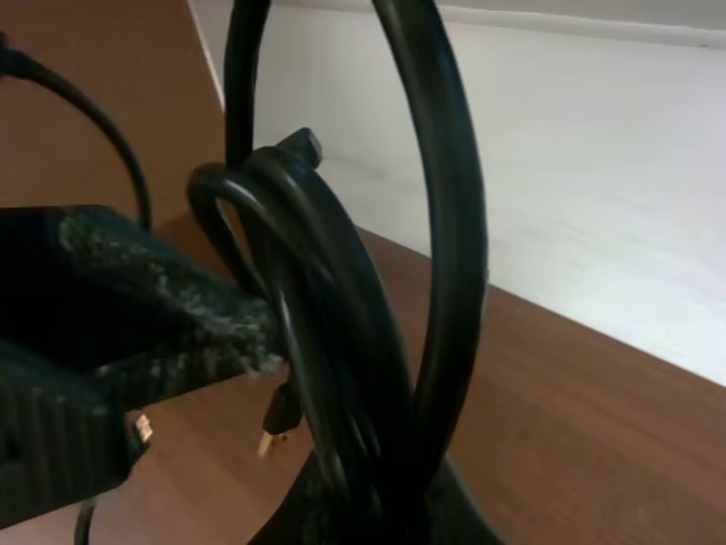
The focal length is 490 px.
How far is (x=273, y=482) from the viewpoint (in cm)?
54.3

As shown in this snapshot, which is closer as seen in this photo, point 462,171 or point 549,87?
point 462,171

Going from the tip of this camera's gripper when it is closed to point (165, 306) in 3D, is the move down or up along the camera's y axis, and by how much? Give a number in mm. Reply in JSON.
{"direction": "up", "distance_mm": 25}

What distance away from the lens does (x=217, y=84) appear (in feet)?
3.136

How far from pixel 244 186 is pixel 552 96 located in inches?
19.96

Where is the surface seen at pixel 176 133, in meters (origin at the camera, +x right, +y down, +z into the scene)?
(-0.349, -0.260, 0.940)

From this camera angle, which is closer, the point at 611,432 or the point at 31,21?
the point at 611,432

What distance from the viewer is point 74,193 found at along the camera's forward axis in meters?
0.851

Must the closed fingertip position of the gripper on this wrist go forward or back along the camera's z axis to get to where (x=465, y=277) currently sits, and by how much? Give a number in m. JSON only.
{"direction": "back", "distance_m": 0.028}

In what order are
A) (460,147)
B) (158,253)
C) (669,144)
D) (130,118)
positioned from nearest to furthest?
(460,147)
(158,253)
(669,144)
(130,118)

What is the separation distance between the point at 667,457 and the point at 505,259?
309 mm

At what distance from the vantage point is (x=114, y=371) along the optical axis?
0.144 metres

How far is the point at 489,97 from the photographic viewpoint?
1.838ft

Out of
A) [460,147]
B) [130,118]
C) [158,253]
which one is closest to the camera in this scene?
[460,147]

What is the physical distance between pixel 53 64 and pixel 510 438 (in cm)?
82.8

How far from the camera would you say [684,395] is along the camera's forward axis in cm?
54.4

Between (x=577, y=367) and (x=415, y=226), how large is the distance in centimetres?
32.4

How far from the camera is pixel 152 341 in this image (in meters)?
0.152

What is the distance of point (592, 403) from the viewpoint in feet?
1.823

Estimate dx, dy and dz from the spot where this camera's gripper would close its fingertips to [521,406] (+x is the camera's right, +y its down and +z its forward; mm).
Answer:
(181, 123, 474)

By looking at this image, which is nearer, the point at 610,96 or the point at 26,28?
the point at 610,96

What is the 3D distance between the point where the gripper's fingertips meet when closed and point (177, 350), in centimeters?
7.3

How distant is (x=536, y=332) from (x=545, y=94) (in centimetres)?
30.7

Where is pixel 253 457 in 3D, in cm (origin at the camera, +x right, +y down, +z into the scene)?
(-12.4, 21.2, 56.9)

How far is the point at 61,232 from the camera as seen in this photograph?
0.471ft

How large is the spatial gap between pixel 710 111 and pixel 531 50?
0.179m

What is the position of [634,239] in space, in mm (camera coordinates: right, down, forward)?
(303, -36, 527)
